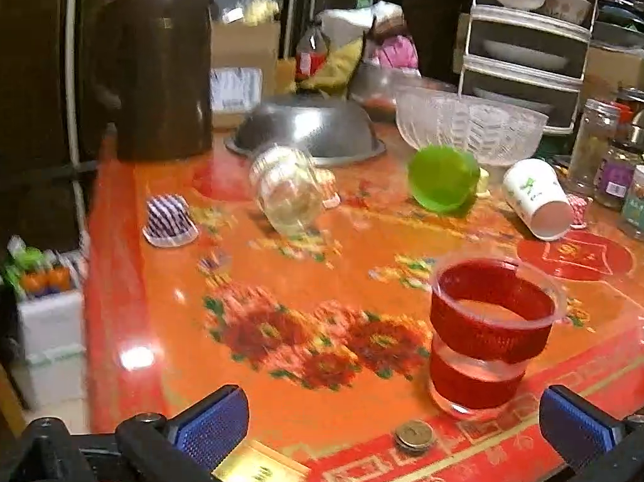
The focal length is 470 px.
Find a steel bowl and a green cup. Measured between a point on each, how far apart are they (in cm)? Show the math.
Steel bowl: pixel (309, 133), depth ~ 62.2 cm
Green cup: pixel (444, 180), depth ~ 50.0 cm
Offset across the image ~ 19.7 cm
Depth offset = 62.2 - 50.0 = 12.2 cm
Straight-line distance = sqrt(offset across the image**2 + depth offset**2) = sqrt(19.7**2 + 12.2**2) = 23.2 cm
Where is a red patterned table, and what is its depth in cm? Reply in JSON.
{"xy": [280, 315], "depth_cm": 32.1}
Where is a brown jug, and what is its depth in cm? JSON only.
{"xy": [155, 71], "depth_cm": 52.2}
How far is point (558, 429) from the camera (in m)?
0.124
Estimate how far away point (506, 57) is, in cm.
75.3
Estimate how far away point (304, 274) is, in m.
0.372
